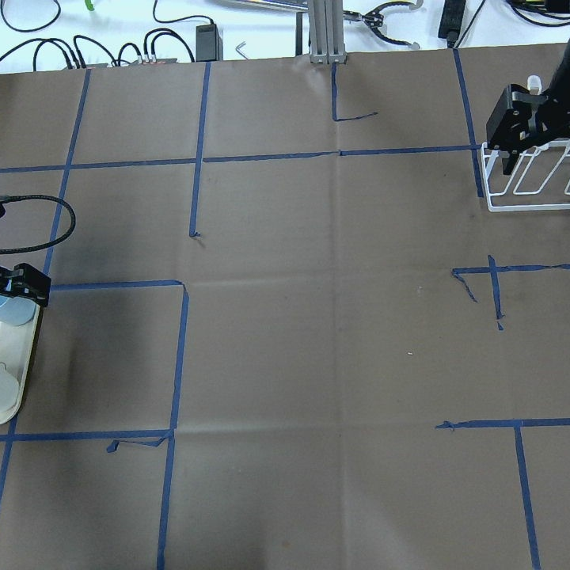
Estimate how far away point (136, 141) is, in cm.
102.4
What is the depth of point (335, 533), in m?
0.73
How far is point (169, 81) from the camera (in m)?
1.08
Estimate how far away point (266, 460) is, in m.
0.77
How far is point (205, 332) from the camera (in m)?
0.86
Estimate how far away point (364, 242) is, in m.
0.91
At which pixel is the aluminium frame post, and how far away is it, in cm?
(326, 44), 102.9 cm
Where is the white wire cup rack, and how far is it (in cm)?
(557, 176), 93.5 cm
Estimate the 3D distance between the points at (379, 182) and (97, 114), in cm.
55.4
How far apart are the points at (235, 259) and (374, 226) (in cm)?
23.4
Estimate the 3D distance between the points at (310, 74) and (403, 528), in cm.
80.4
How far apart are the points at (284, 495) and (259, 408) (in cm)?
12.5
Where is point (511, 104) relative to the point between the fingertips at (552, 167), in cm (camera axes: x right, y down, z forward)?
-7.1, -3.4, -9.0
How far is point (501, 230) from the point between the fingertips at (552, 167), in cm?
35.2
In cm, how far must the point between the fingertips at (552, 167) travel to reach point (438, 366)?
36.0
